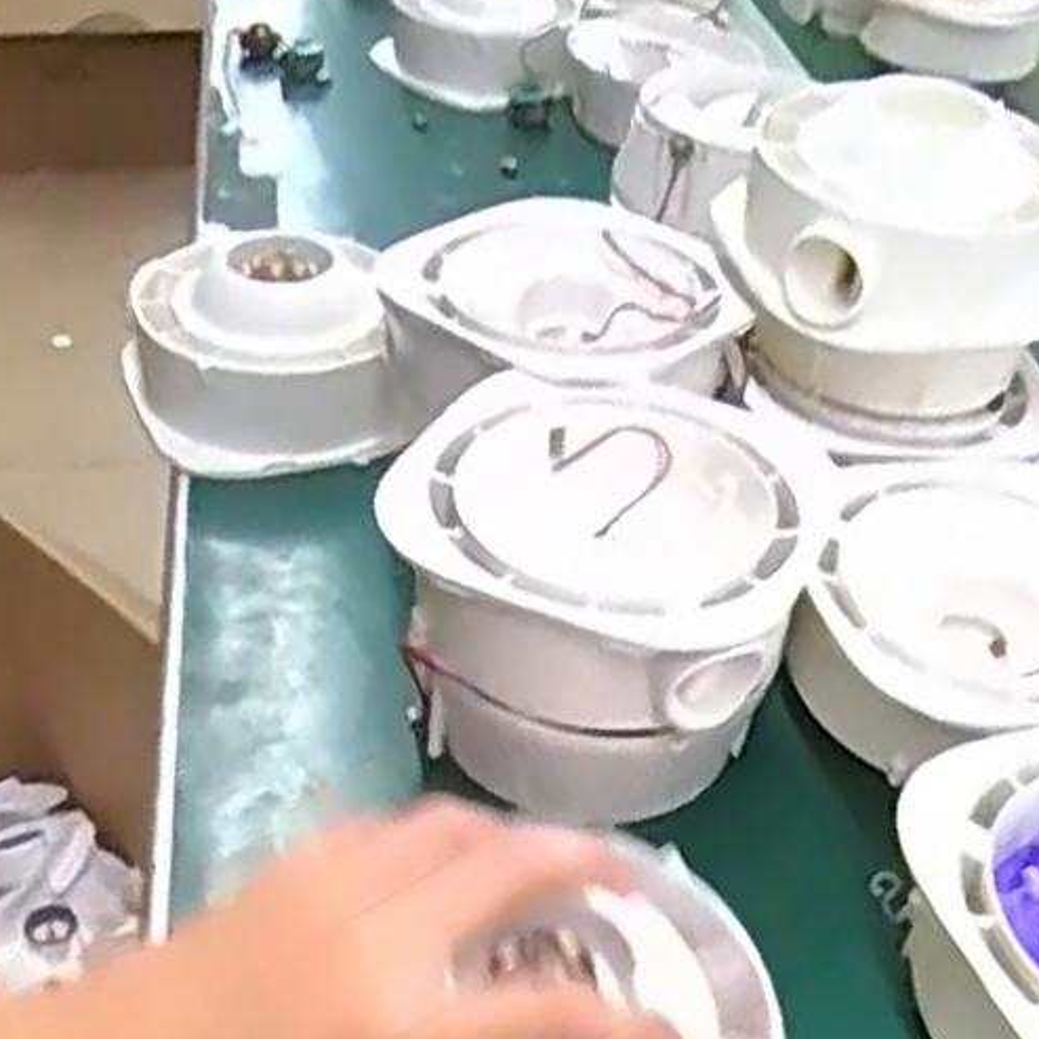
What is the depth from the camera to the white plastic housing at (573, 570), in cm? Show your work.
Opposite edges: (599, 382), (599, 827)
Real span parallel to the image plane ≈ 15.6 cm
Span in the image = 827 − 382 = 445 px
Focal length ≈ 1500 px
Distance = focal length × real span / span in the image = 1500 × 15.6 / 445 = 52.6 cm
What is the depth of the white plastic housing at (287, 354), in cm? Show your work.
Opposite edges: (121, 357), (392, 357)
Real span parallel to the image plane ≈ 12.3 cm
Span in the image = 392 − 121 = 271 px
Distance = focal length × real span / span in the image = 1500 × 12.3 / 271 = 68.1 cm
